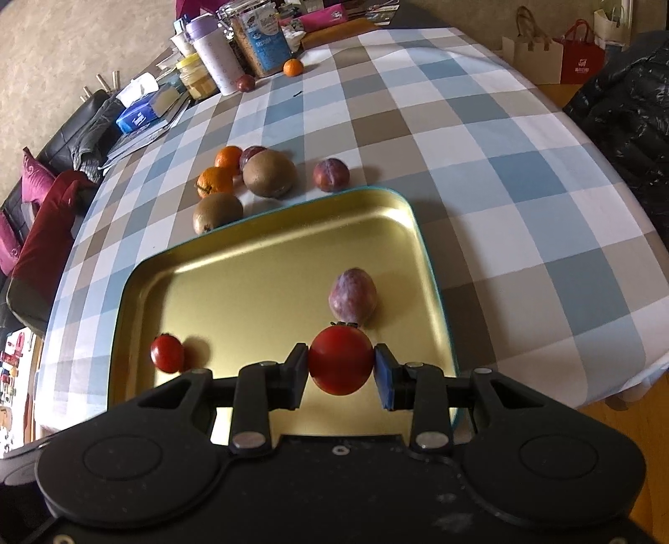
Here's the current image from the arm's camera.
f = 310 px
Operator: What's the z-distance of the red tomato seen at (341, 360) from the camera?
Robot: 12.8 centimeters.
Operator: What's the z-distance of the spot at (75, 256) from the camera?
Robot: 44.6 centimeters.
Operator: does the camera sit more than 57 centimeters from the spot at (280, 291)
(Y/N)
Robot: N.
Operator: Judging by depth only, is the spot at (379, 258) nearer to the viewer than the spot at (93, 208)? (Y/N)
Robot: Y.
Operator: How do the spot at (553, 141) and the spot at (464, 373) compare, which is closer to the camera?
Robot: The spot at (464, 373).
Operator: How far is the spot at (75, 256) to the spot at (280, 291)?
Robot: 50.6 centimeters.
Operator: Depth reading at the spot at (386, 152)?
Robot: 31.7 centimeters.
